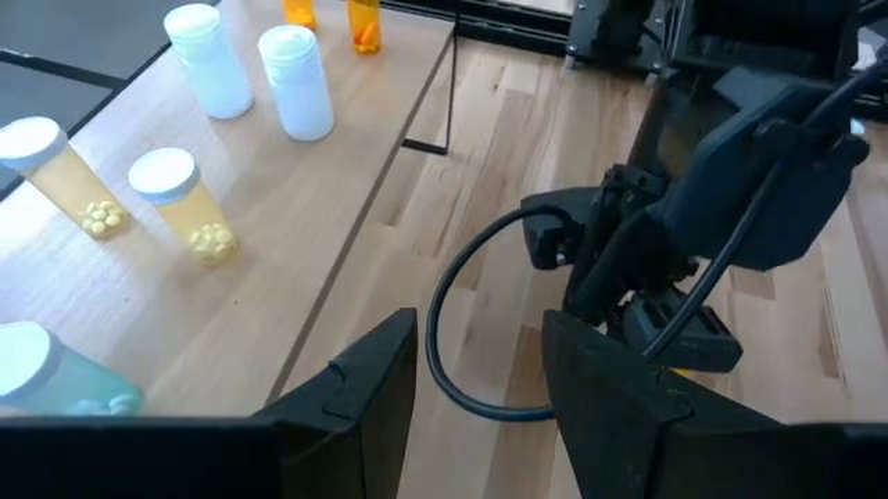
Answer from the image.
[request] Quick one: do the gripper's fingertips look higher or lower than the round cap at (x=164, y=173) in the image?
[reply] lower
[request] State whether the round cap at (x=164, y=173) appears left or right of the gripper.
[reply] left
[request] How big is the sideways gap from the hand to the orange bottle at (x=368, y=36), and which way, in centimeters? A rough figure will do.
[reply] 7 centimeters left
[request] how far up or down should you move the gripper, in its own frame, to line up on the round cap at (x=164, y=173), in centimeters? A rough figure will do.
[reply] 2 centimeters up
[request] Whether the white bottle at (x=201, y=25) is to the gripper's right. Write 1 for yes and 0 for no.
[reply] 0
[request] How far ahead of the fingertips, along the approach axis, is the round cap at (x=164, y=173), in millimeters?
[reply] 94 millimeters
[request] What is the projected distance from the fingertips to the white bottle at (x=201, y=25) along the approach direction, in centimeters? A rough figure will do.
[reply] 19 centimeters
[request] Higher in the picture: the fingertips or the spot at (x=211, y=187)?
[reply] the spot at (x=211, y=187)
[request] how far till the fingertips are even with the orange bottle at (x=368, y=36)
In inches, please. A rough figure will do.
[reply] 11 inches
